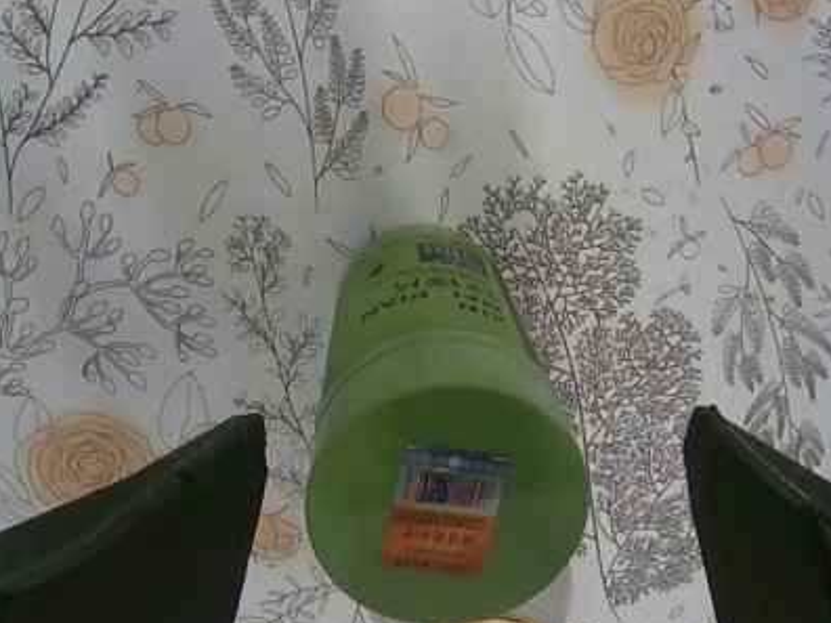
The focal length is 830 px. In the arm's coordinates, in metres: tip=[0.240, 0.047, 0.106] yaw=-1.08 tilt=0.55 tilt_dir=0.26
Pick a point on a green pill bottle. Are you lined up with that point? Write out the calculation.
Green pill bottle: at (448, 498)
Going straight down, the gripper lands at: (475, 429)
Gap right in the picture ≈ -0.006 m
Gap up in the picture ≈ -0.007 m
Picture right, in the arm's axes = (cos(yaw), sin(yaw)) = (cos(-1.08), sin(-1.08)) = (0.471, -0.882)
Picture up, in the arm's axes = (-sin(yaw), cos(yaw)) = (0.882, 0.471)
Move = gap right × picture right + gap up × picture up = -0.006 × (0.471, -0.882) + (-0.007) × (0.882, 0.471) = (-0.009, 0.002) m
New position = tip + move = (0.240, 0.047) + (-0.009, 0.002) = (0.231, 0.049) m
Length of the move = √((-0.009)² + 0.002²) = 0.009 m
Lined up (within 0.02 m)? 0.009 < 0.02, so yes
